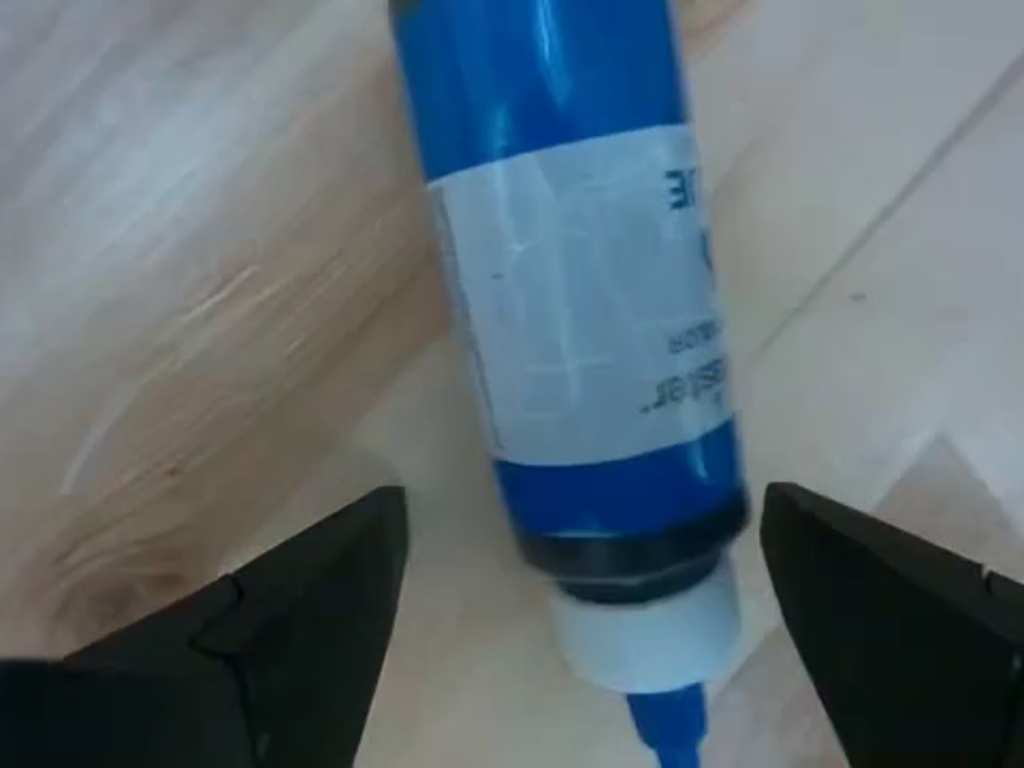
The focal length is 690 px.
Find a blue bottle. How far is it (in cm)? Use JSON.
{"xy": [547, 97], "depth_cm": 7.4}
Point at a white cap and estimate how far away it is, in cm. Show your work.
Pixel: (649, 647)
Opposite edges: (563, 652), (738, 615)
Span in the image = √((738 - 563)² + (652 - 615)²) = 179 px
True span ≈ 2.5 cm
Depth = focal length · true span / span in the image = 690 · 2.5 / 179 = 9.6 cm
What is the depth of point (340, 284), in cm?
10.0
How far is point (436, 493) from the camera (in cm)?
11.0
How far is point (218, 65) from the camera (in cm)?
9.1
